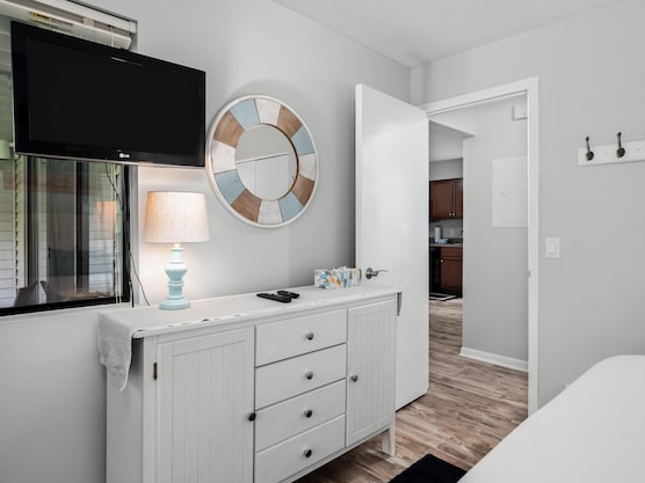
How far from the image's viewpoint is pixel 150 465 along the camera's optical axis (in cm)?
146

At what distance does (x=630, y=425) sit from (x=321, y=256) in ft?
6.01

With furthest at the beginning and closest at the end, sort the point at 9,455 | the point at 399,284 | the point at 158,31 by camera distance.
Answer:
the point at 399,284, the point at 158,31, the point at 9,455

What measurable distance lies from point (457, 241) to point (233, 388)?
686 centimetres

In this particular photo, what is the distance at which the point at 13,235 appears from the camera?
1.63m

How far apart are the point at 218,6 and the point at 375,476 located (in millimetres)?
2518

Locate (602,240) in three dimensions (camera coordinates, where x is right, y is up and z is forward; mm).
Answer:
(1671, 7, 2415)

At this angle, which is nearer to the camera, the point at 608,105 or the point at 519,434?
the point at 519,434

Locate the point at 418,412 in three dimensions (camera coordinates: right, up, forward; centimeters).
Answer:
(66, -119, 285)

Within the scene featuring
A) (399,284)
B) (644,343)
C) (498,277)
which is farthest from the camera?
(498,277)

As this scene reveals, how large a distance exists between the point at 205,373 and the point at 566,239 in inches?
88.6

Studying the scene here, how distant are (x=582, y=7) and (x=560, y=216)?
1228mm

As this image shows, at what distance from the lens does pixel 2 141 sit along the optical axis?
158 centimetres

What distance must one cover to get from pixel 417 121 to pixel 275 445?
2.38 meters

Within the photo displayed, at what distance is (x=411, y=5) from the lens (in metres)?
2.35

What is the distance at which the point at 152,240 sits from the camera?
167cm

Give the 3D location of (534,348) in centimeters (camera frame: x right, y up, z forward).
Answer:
(139, -70, 267)

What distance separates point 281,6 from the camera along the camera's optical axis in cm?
240

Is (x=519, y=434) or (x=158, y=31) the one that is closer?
(x=519, y=434)

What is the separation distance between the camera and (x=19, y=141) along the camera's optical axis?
1.48 meters

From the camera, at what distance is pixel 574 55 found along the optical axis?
2481 mm

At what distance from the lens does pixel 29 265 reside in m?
1.66
